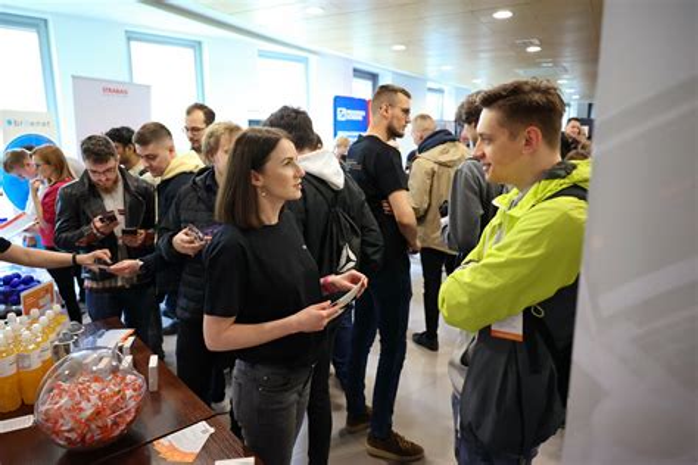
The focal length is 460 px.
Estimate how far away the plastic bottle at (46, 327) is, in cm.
142.4
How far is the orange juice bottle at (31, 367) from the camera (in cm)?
130.0
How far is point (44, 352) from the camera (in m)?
1.350
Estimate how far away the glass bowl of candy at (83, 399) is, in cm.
109.7
